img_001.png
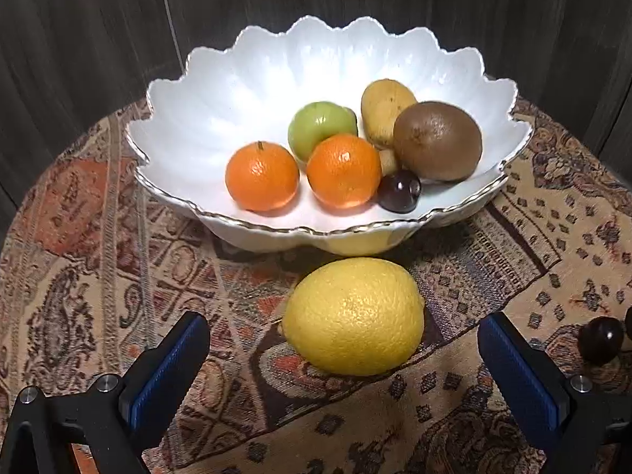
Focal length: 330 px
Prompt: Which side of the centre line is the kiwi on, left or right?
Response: Right

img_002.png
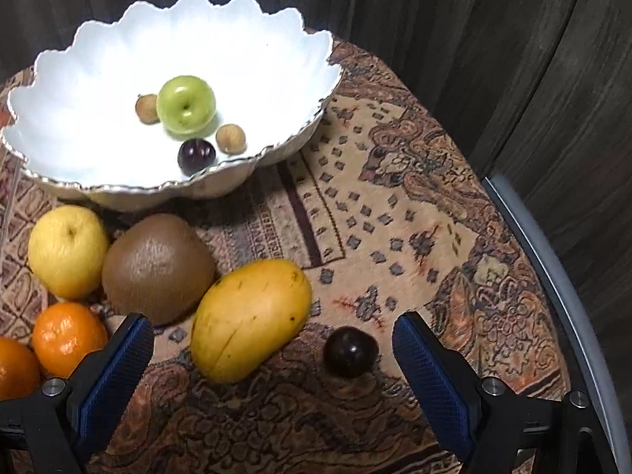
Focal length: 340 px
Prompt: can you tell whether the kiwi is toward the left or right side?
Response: Left

